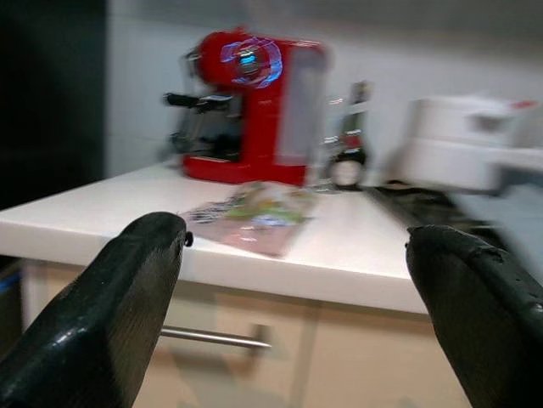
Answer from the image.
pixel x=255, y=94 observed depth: 63.2 cm
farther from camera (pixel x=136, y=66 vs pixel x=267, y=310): pixel x=136, y=66
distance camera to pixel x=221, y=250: 31.9 cm
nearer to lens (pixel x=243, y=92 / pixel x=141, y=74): pixel x=243, y=92
